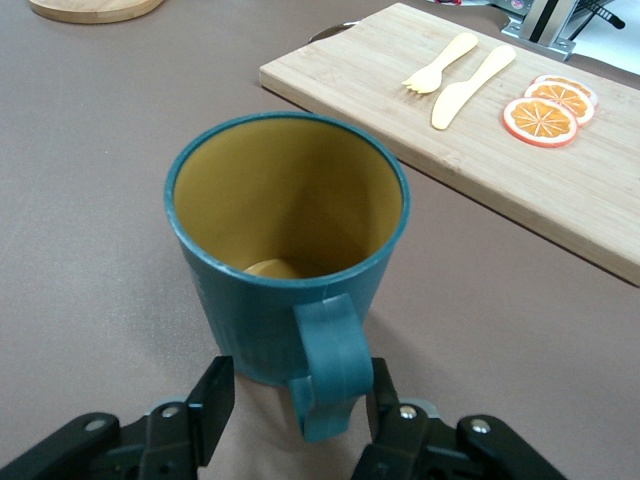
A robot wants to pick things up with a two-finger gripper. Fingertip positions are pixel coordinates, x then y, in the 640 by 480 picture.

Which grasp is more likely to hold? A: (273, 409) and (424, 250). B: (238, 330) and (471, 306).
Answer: A

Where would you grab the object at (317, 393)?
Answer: [[171, 240], [405, 258]]

